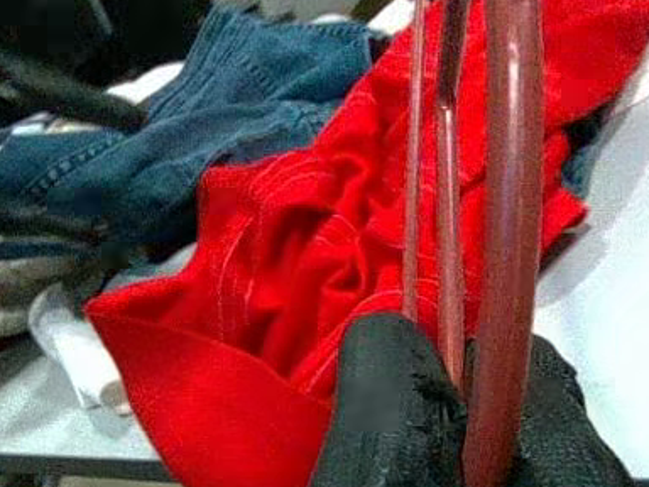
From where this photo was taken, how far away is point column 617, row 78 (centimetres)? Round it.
~38 cm
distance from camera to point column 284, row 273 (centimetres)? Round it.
~31 cm
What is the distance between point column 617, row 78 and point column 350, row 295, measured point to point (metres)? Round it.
~0.22 m
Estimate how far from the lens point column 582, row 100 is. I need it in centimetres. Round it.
~35 cm
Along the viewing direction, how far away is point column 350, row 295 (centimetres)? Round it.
~27 cm
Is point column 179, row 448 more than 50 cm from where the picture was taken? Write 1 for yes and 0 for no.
0
